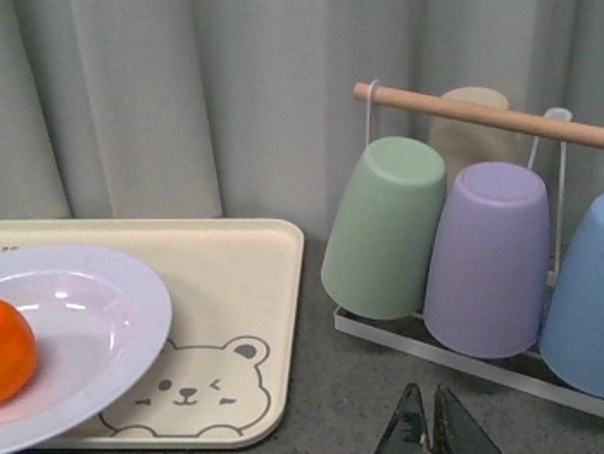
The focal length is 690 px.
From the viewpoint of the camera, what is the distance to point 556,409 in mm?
449

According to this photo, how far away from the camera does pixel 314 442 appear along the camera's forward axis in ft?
1.441

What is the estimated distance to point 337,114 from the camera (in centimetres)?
57.5

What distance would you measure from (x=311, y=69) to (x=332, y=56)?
0.022 metres

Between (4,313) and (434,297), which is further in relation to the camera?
(4,313)

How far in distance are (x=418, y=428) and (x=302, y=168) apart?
54.1 cm

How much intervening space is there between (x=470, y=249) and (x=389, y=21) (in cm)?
24.1

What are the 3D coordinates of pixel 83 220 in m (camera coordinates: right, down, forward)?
(-0.209, -0.006, 0.679)

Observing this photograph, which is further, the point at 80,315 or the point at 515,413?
the point at 80,315

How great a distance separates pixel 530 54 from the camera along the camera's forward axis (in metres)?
0.544

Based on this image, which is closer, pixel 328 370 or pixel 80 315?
pixel 328 370

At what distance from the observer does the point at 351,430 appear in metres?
0.445

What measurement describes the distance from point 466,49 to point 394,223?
0.224 meters

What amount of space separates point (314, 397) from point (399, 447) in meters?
0.403

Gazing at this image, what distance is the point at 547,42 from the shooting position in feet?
1.832

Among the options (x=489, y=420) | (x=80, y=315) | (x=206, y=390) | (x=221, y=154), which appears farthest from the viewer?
(x=221, y=154)

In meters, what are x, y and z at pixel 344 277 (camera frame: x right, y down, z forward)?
(0.029, 0.033, 0.457)

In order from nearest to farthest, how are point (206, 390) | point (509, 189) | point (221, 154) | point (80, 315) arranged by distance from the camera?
point (509, 189), point (206, 390), point (80, 315), point (221, 154)

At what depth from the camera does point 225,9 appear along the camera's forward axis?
56.3cm

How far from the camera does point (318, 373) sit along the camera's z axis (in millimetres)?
495

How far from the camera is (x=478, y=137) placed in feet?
1.585

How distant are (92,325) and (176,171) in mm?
163

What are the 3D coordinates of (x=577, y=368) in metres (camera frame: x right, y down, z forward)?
(0.161, 0.083, 0.389)
